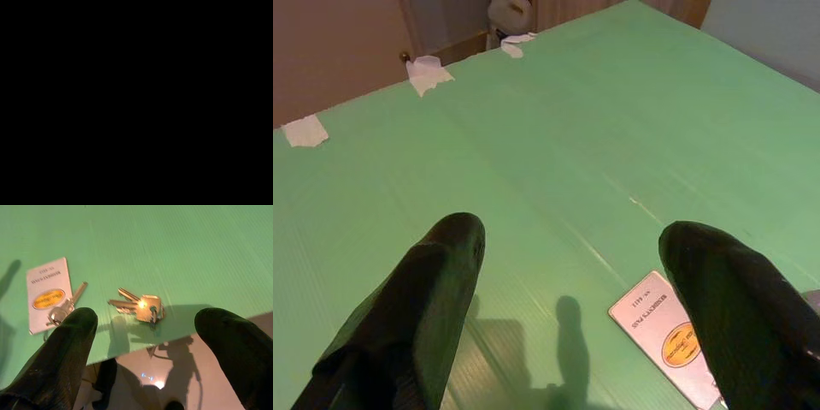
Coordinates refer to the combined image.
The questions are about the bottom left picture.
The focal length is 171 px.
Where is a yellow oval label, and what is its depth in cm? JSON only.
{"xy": [48, 295], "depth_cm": 19.3}
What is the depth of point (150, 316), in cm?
15.9
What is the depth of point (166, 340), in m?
0.16
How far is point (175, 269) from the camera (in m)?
0.18
